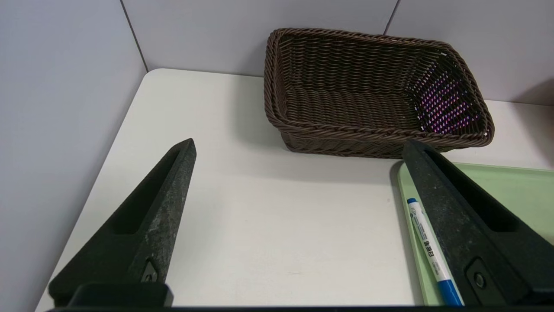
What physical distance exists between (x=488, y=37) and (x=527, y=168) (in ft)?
0.699

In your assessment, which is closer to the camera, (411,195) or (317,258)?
(317,258)

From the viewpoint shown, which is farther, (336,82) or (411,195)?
(336,82)

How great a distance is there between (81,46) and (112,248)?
0.374 m

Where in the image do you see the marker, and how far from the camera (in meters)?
(428, 247), 0.350 meters

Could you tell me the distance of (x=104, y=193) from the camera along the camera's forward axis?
37.1cm

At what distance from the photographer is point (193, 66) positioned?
51.0 cm

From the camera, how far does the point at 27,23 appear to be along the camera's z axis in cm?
26.7

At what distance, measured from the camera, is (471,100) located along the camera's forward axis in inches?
15.16

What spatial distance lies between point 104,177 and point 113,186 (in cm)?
2.1

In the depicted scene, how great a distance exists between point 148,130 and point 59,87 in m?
0.135

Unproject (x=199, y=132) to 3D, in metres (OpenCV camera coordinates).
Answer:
(-0.118, -0.033, 0.438)

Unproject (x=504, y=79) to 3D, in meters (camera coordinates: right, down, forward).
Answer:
(0.414, -0.133, 0.495)

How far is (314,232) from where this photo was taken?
0.362 m

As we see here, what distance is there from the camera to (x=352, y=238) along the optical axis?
1.186ft

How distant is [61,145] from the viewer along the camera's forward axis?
326mm

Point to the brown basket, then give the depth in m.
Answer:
[372, 86], 0.495 m

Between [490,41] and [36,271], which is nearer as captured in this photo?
[36,271]

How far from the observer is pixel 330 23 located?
42.9cm
